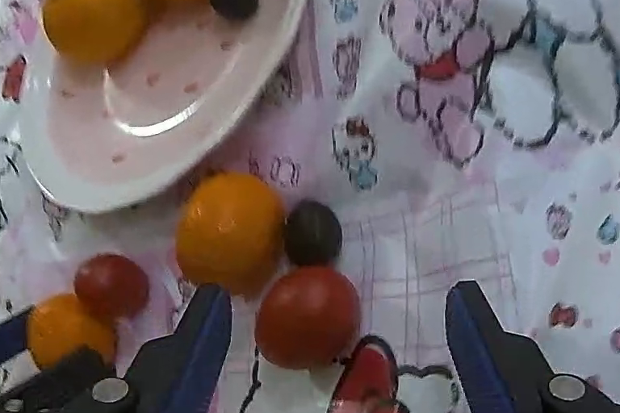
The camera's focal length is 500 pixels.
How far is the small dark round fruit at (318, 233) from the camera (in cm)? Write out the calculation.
Actual size ≈ 1.9 cm
Opposite edges: (284, 233), (341, 233)
Size in the image = 341 − 284 = 57 px
Distance = focal length × actual size ÷ size in the image = 500 × 1.9 ÷ 57 = 16.7 cm
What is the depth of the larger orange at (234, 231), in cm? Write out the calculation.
Actual size ≈ 3.5 cm
Opposite edges: (182, 217), (281, 244)
Size in the image = √((281 − 182)² + (244 − 217)²) = 103 px
Distance = focal length × actual size ÷ size in the image = 500 × 3.5 ÷ 103 = 17.0 cm
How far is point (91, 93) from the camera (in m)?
0.26
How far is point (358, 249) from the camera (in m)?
0.17
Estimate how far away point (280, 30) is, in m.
0.19
